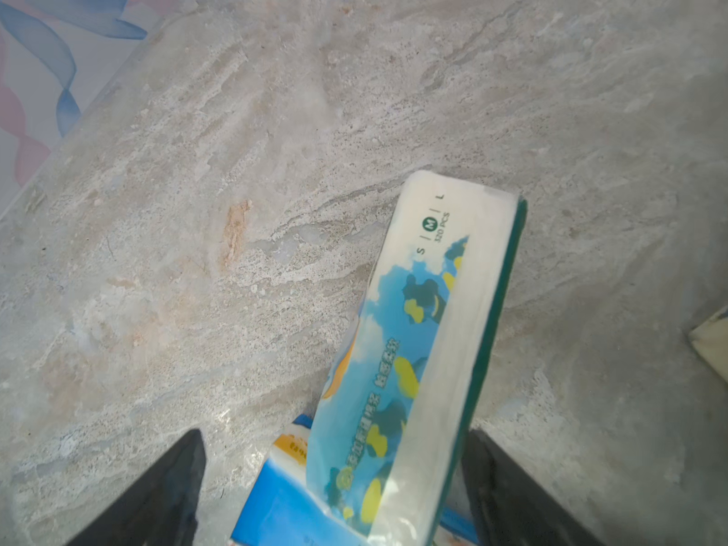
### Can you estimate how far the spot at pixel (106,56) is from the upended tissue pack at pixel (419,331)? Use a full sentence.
The direct distance between the upended tissue pack at pixel (419,331) and the spot at pixel (106,56) works out to 0.447 m.

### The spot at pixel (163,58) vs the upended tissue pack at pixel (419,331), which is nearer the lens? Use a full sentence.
Comparing how far the spot at pixel (163,58) and the upended tissue pack at pixel (419,331) are from the camera, the nearer is the upended tissue pack at pixel (419,331).

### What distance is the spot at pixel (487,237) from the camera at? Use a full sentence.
From the viewpoint of this photo, the spot at pixel (487,237) is 0.138 m away.

